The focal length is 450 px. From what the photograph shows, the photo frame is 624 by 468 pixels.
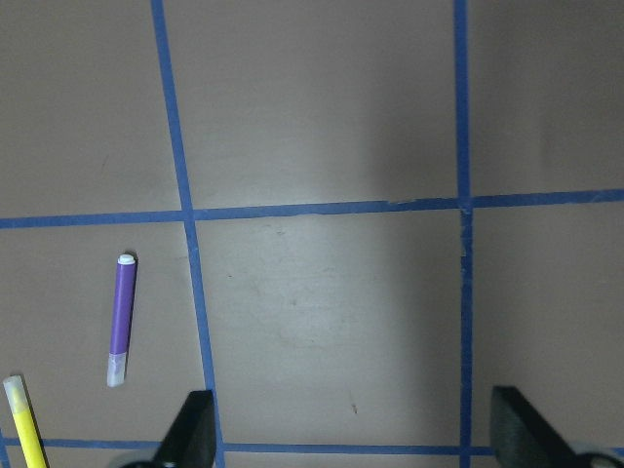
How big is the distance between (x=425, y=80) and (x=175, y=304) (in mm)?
295

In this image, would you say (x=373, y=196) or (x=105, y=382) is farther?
(x=105, y=382)

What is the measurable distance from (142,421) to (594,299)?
438 mm

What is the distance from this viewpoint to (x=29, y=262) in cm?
42.8

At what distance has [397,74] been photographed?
359mm

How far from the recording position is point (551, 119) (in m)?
0.36

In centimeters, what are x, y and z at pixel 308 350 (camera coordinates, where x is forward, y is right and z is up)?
(42.1, -0.6, -10.7)

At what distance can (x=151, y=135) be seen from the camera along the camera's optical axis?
0.39 meters

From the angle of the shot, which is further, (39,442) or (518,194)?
(39,442)

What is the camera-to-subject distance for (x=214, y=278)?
413 millimetres

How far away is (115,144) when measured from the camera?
0.39 m

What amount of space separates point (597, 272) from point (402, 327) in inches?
6.65

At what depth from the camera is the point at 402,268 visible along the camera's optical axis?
0.39 meters

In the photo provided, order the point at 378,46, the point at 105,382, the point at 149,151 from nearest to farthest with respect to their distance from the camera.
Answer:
the point at 378,46
the point at 149,151
the point at 105,382

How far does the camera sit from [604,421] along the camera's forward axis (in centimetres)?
40.8

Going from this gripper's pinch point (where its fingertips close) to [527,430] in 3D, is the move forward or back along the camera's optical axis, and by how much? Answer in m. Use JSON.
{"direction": "back", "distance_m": 0.041}

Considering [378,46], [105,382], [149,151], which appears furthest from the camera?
[105,382]

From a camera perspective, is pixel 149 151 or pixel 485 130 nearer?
pixel 485 130

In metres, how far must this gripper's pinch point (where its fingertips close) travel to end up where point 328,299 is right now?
0.25

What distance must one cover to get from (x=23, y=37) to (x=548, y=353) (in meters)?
0.53

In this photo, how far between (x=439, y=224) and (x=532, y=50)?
5.96 inches

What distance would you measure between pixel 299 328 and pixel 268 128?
0.594 ft

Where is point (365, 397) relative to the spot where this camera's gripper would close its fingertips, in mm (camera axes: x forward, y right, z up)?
(266, 35, -95)

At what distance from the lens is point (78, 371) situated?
1.477 ft

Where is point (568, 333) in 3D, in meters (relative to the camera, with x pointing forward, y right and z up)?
(0.393, 0.221, -0.085)

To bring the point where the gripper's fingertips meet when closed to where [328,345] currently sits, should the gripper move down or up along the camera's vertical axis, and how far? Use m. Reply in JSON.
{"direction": "down", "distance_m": 0.044}

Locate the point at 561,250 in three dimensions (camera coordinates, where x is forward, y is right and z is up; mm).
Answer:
(377, 206, -12)
